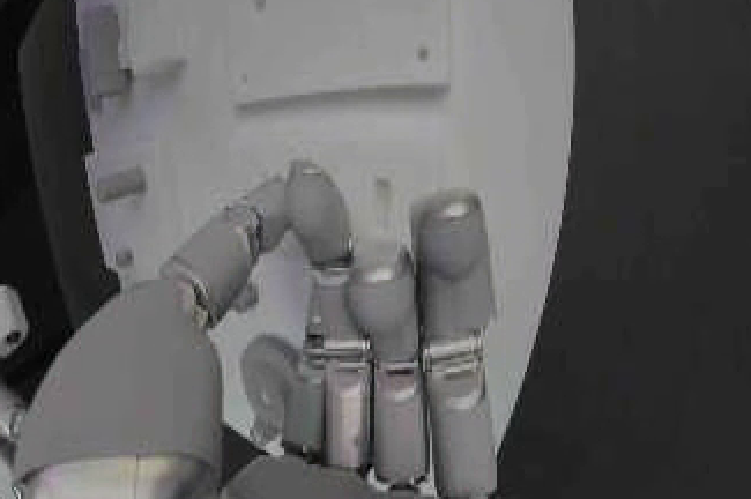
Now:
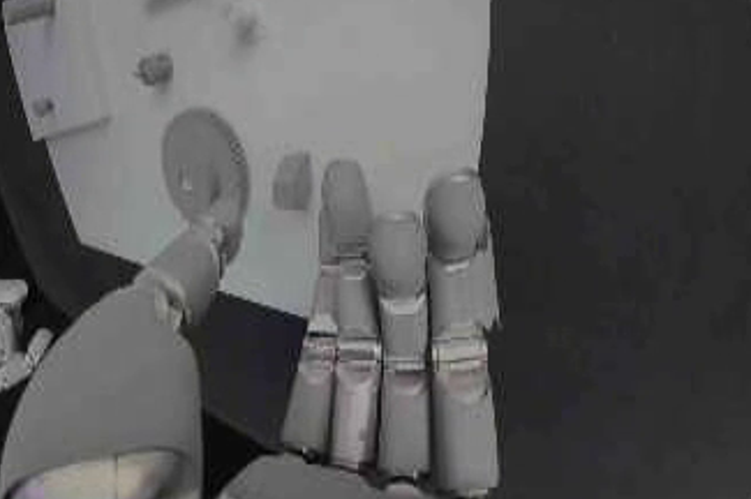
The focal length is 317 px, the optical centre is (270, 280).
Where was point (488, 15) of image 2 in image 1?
[528, 356]
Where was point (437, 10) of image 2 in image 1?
[490, 346]
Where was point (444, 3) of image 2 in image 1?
[497, 343]
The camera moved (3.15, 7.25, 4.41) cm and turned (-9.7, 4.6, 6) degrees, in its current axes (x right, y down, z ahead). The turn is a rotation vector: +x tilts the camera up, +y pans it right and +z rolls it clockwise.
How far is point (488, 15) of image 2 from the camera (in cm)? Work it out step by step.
In image 1: (528, 356)
Lens distortion: too large to triangulate
Estimated depth ~ 8.2 cm
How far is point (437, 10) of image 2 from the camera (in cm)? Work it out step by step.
In image 1: (490, 346)
Lens distortion: too large to triangulate
Estimated depth ~ 9.1 cm
